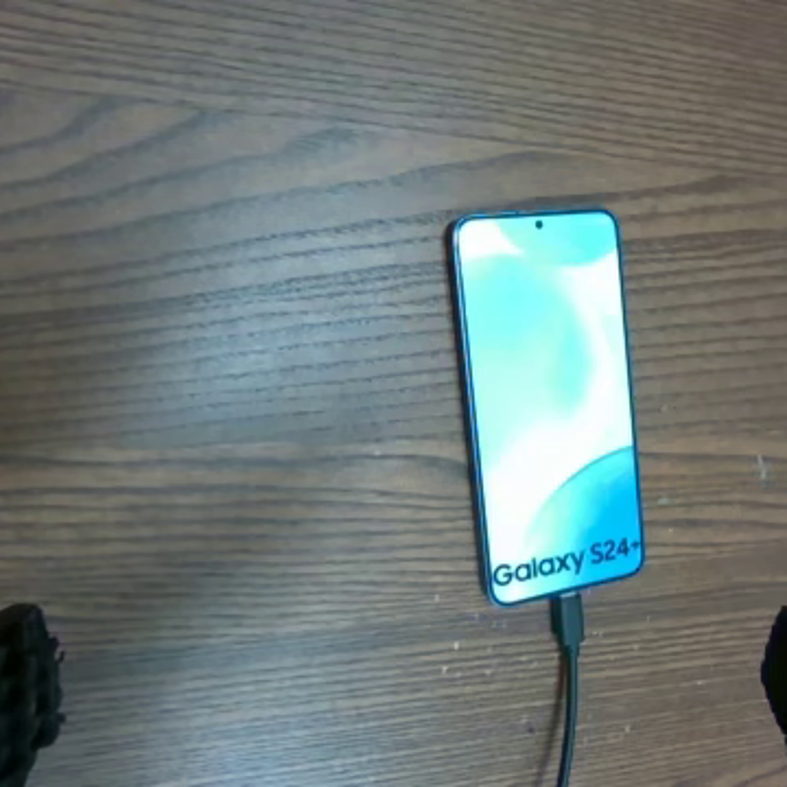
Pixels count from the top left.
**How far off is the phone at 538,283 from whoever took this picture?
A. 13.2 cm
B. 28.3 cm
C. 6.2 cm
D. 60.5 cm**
B

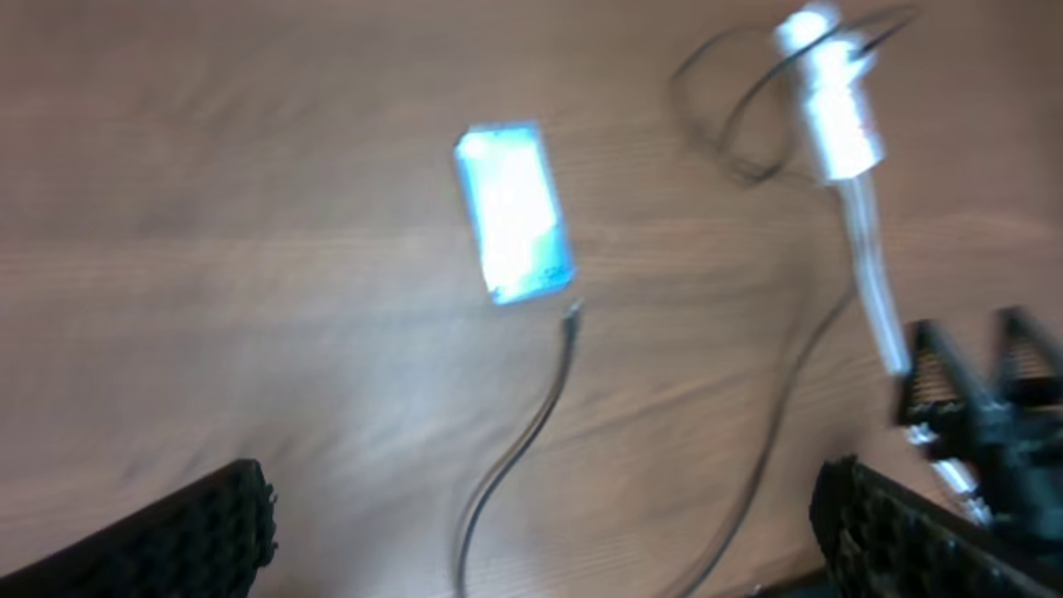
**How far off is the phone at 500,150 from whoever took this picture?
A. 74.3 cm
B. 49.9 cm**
B

